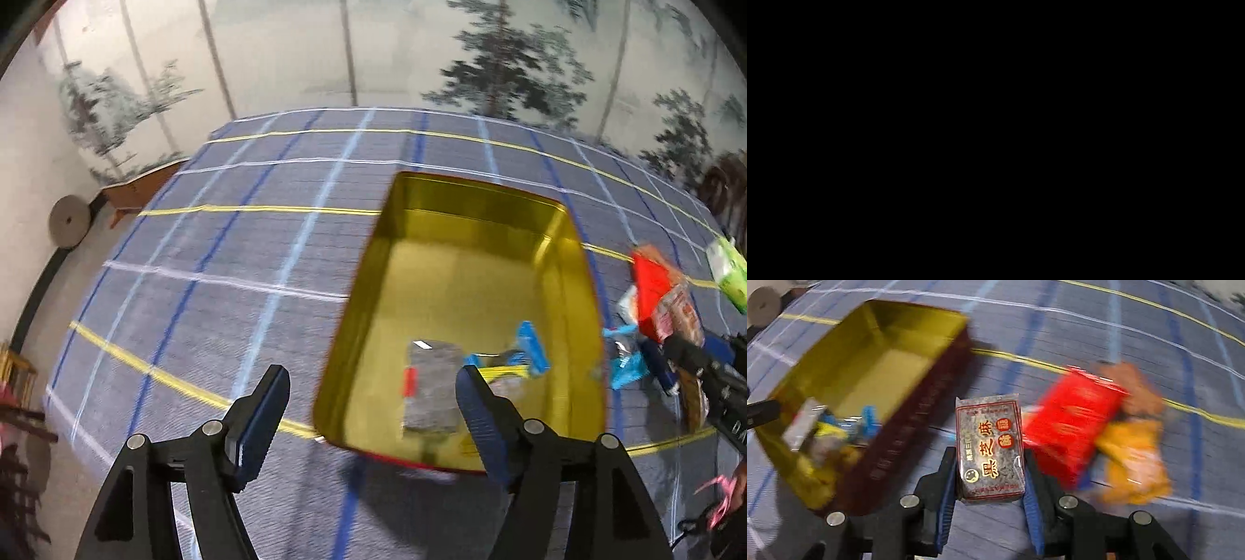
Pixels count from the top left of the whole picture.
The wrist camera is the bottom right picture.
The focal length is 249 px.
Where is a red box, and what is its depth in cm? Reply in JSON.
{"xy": [1069, 424], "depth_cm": 18.0}
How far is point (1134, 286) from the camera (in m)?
0.37
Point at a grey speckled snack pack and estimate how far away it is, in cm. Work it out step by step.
Pixel: (990, 450)
Edge pixels: (957, 449), (1022, 447)
Span in pixels = sqrt((1022 - 957)^2 + (449 - 447)^2) = 65 px
Actual span: about 2.9 cm
Distance = focal length * actual span / span in pixels = 249 * 2.9 / 65 = 11.1 cm
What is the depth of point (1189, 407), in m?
0.20
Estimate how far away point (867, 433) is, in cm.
21.0
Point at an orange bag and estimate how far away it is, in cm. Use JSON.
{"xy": [1134, 465], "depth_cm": 15.2}
